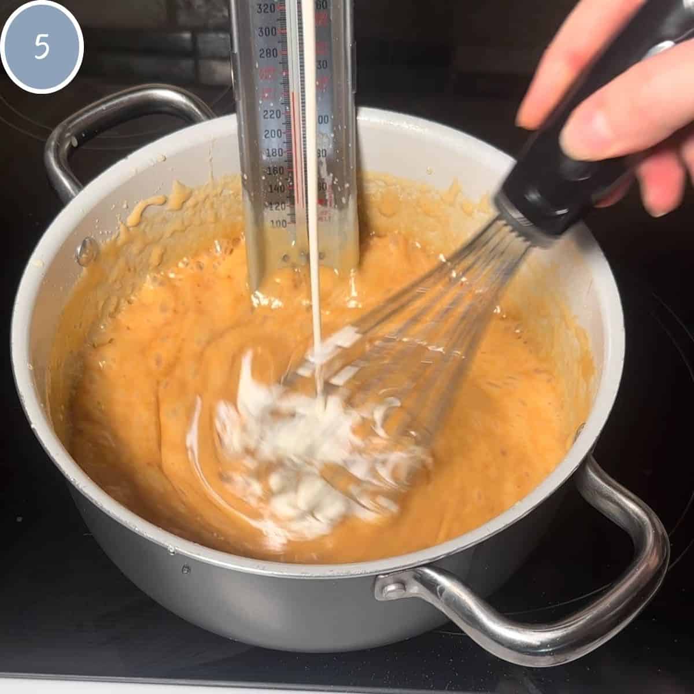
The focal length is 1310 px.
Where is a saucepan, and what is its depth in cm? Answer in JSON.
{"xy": [357, 585], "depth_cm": 46.8}
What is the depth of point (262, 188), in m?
0.614
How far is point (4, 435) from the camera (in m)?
0.573
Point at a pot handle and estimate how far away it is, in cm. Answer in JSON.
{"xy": [570, 627], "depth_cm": 45.5}
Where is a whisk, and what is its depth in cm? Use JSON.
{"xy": [420, 339], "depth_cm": 61.2}
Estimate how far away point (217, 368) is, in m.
0.632
